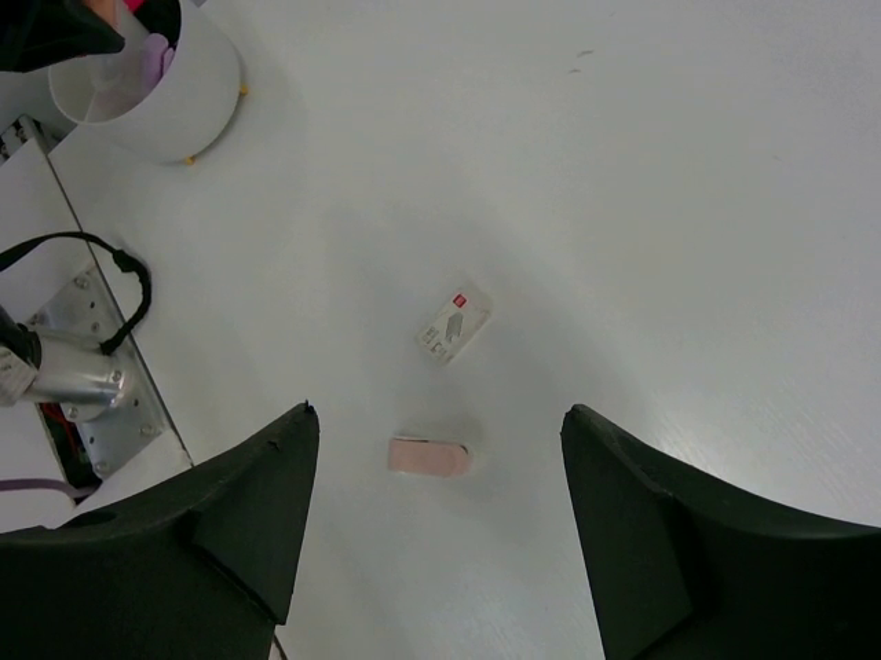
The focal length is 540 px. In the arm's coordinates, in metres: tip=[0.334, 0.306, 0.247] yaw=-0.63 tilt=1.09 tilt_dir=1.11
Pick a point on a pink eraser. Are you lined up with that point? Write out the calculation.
Pink eraser: pixel (431, 455)
Going straight down, the gripper lands at: (553, 435)
Gap right in the picture ≈ -0.080 m
Gap up in the picture ≈ -0.014 m
Picture right, in the arm's axes = (cos(yaw), sin(yaw)) = (cos(-0.63), sin(-0.63)) = (0.808, -0.589)
Picture up, in the arm's axes = (-sin(yaw), cos(yaw)) = (0.589, 0.808)
Move = gap right × picture right + gap up × picture up = -0.080 × (0.808, -0.589) + (-0.014) × (0.589, 0.808) = (-0.073, 0.036) m
Target = tip + move = (0.334, 0.306) + (-0.073, 0.036) = (0.261, 0.342) m
Length of the move = √((-0.073)² + 0.036²) = 0.081 m
Lined up (within 0.02 m)? 0.081 ≥ 0.02, so no
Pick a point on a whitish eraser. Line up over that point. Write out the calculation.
Whitish eraser: pixel (456, 325)
Going straight down, the gripper lands at: (553, 435)
Gap right in the picture ≈ -0.067 m
Gap up in the picture ≈ 0.084 m
Picture right, in the arm's axes = (cos(yaw), sin(yaw)) = (cos(-0.63), sin(-0.63)) = (0.808, -0.589)
Picture up, in the arm's axes = (-sin(yaw), cos(yaw)) = (0.589, 0.808)
Move = gap right × picture right + gap up × picture up = -0.067 × (0.808, -0.589) + 0.084 × (0.589, 0.808) = (-0.005, 0.107) m
Target = tip + move = (0.334, 0.306) + (-0.005, 0.107) = (0.329, 0.413) m
Length of the move = √((-0.005)² + 0.107²) = 0.107 m
Lined up before the move (within 0.02 m)? 0.107 ≥ 0.02, so no
